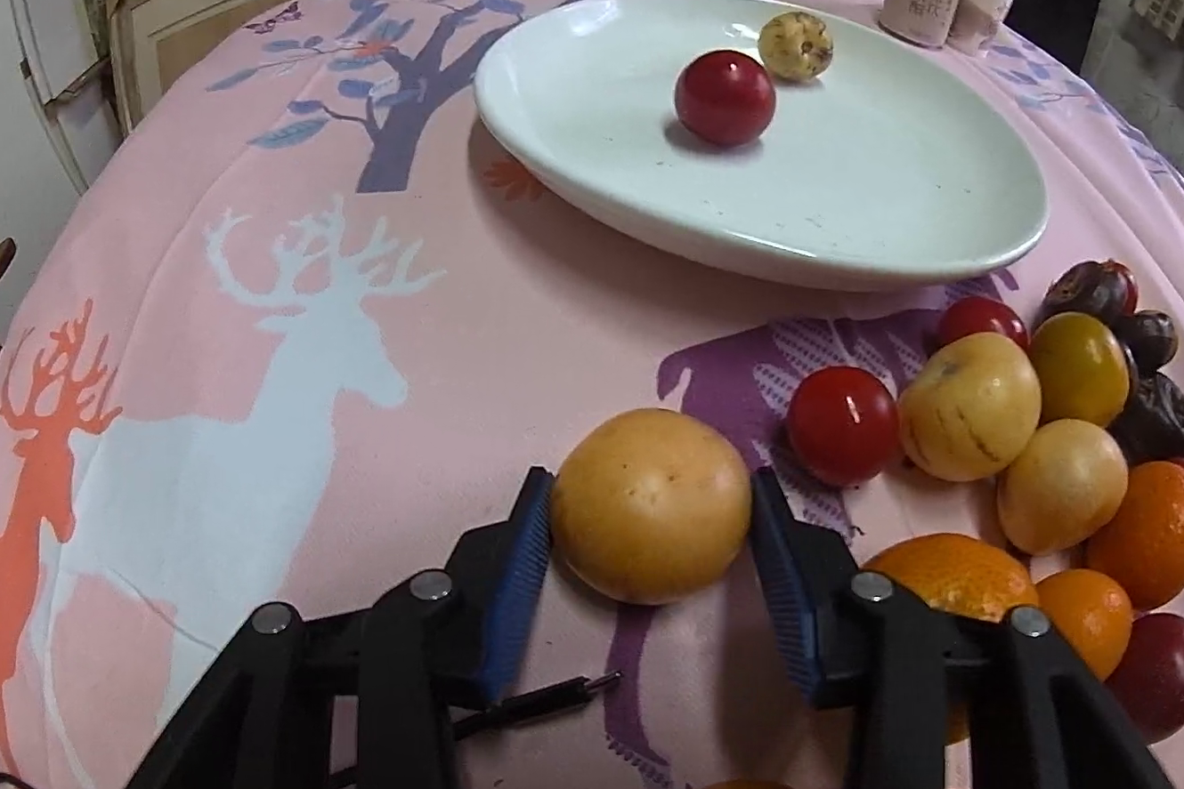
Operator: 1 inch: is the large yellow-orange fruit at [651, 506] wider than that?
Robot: Yes.
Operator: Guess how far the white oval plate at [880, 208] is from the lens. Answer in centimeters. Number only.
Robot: 20.4
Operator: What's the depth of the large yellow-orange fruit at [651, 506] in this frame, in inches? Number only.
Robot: 4.0
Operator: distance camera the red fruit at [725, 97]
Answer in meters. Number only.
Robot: 0.196
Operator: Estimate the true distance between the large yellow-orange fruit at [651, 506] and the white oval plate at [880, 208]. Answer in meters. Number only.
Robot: 0.164
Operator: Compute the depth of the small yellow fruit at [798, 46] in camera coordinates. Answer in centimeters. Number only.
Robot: 24.7
